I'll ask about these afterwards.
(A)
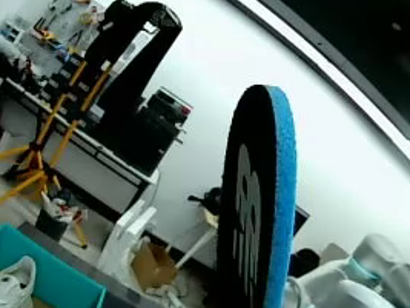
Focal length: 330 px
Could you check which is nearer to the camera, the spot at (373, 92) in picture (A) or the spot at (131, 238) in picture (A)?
the spot at (131, 238) in picture (A)
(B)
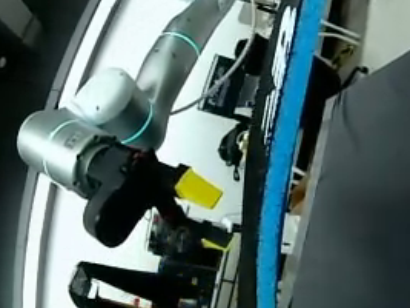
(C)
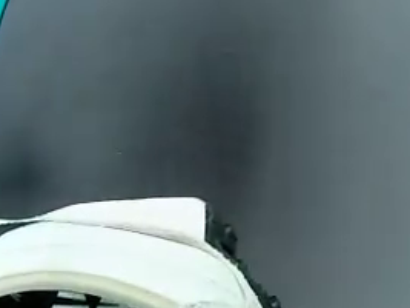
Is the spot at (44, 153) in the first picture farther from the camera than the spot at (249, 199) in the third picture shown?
yep
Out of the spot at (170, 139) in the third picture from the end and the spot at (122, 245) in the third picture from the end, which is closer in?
the spot at (122, 245) in the third picture from the end
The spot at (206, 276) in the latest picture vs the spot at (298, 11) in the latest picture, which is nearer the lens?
the spot at (206, 276) in the latest picture
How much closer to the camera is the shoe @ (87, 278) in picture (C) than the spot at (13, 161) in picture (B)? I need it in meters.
2.69 m
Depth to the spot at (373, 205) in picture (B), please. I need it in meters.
0.57 m
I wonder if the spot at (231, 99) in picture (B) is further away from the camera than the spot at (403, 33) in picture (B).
yep
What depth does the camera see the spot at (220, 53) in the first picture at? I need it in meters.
3.07 m
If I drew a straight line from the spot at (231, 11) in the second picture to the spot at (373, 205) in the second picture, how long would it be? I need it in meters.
3.25 m
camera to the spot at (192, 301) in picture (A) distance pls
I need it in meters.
2.75 m
